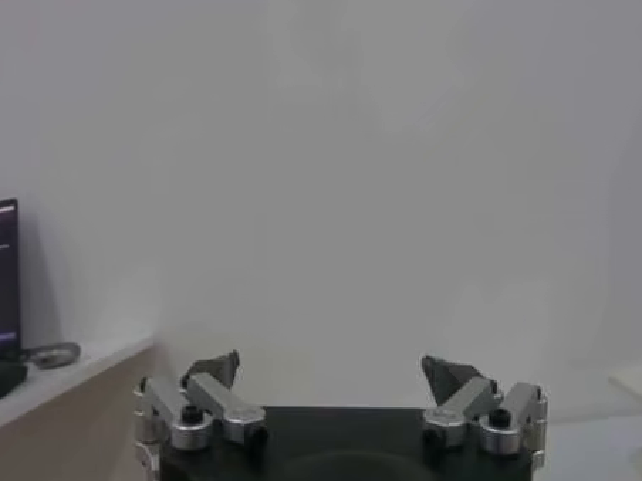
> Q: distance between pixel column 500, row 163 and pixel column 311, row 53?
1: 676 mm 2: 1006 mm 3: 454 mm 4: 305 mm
4: 305 mm
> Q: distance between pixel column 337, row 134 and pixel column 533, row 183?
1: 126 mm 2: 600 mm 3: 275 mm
3: 275 mm
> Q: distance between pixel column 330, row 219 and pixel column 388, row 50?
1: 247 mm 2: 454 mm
1: 247 mm
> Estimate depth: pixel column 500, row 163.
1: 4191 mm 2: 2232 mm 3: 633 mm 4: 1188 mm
3: 633 mm
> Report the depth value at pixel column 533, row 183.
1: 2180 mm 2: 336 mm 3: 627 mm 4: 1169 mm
3: 627 mm
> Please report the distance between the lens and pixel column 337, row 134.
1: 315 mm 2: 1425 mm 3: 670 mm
3: 670 mm
